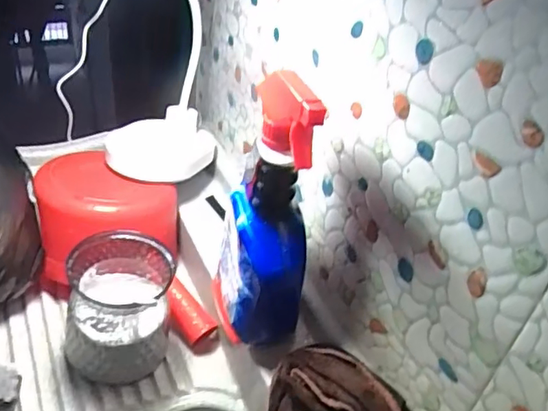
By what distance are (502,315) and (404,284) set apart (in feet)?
0.329

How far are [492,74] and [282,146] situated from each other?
17.3 cm

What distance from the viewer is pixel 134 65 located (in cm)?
114.2

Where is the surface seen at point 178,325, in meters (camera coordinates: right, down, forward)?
(-0.107, 0.134, 0.608)

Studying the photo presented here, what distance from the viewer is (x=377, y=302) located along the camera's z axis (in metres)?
0.483

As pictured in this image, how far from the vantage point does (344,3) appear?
1.419 ft

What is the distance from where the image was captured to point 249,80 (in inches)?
24.89

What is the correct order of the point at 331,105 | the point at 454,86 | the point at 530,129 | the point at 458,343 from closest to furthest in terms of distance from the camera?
the point at 530,129, the point at 454,86, the point at 458,343, the point at 331,105

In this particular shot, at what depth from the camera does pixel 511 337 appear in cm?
34.5

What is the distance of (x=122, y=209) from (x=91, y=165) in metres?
0.105

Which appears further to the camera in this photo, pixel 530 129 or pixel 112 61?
pixel 112 61

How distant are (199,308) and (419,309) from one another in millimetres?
287

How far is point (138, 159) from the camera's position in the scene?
0.690 m

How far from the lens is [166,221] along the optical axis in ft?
2.115

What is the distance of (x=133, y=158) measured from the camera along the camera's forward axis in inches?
27.28

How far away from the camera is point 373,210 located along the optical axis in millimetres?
456

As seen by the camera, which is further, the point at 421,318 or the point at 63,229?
the point at 63,229

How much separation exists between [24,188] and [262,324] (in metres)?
0.308

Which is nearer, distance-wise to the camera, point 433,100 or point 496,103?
point 496,103

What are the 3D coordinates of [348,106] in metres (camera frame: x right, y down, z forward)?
(0.063, -0.084, 0.463)

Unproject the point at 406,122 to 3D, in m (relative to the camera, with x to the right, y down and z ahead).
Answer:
(0.095, -0.059, 0.392)

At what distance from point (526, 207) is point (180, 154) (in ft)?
1.534

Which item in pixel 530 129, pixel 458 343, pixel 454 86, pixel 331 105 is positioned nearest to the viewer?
pixel 530 129
